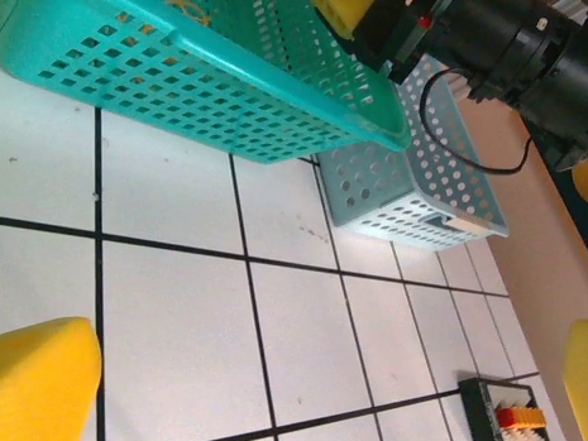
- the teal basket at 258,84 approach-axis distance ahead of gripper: 14.8 cm
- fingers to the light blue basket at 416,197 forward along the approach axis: 25.7 cm
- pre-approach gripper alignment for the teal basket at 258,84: 3.1 cm left, then 0.4 cm up
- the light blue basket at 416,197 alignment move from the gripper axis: 6.8 cm right, then 11.9 cm down
